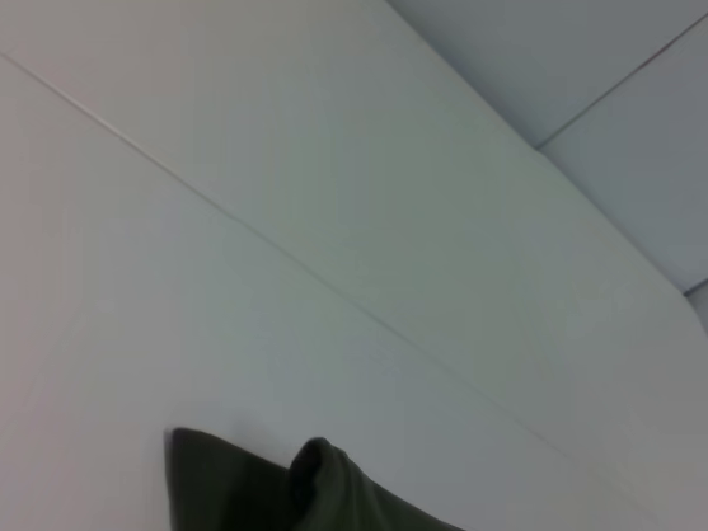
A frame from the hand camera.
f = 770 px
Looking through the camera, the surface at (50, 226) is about 275mm away.
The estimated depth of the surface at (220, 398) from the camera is 288mm.
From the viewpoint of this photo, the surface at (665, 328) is 978mm away.
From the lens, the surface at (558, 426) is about 526mm away.
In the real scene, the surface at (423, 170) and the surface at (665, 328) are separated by 501mm, point to point.
